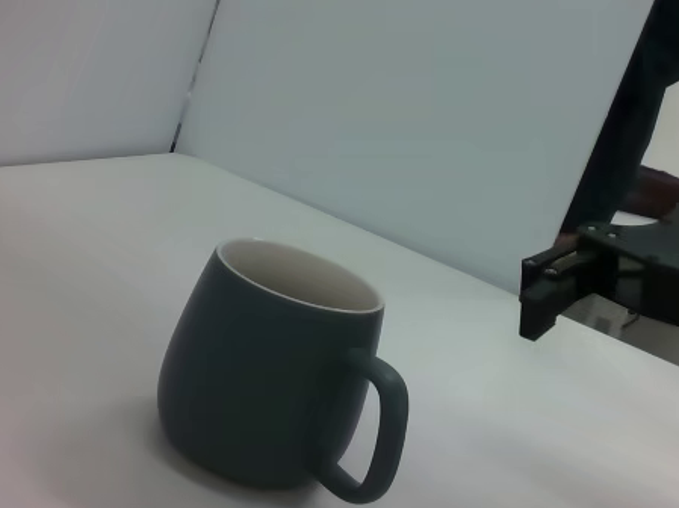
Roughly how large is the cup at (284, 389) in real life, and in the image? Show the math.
Actual size ~ 11.8 cm
Edge pixels: (265, 488), (312, 254)
Size in the image = sqrt((312 - 265)**2 + (488 - 254)**2) = 239 px
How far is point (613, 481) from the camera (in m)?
0.53
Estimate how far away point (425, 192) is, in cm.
89.9
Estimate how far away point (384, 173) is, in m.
0.91
